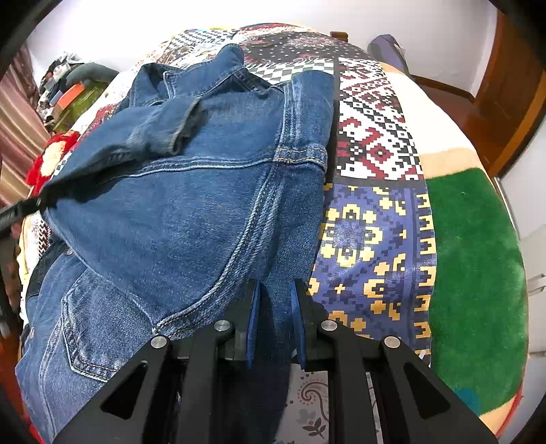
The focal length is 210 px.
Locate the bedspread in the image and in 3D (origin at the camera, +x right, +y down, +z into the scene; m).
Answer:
(372,218), at (0.062, -0.007, 0.125)

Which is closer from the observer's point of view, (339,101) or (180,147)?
(180,147)

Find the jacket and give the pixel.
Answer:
[191, 205]

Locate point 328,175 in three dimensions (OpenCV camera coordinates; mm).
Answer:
(39, -40, 147)

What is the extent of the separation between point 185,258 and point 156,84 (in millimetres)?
291

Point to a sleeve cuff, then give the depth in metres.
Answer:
(180,126), 0.156 metres

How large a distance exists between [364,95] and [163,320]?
0.26m

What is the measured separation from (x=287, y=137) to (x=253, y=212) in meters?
0.06

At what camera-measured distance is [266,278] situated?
0.363ft

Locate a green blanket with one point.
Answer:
(478, 259)

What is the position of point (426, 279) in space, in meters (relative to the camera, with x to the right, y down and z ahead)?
(0.087, 0.028, 0.097)

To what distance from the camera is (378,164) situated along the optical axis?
14.1cm

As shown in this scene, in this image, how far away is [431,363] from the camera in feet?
0.24

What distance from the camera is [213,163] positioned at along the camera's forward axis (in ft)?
0.49

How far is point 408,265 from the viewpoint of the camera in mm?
104

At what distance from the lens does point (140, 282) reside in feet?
0.34

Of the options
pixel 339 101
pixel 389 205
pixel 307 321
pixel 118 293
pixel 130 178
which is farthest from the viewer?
pixel 339 101

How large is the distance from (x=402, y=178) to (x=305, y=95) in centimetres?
9.7

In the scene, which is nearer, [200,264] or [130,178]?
[200,264]

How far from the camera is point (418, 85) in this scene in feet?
3.45

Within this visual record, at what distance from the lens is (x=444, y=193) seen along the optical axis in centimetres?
11.4
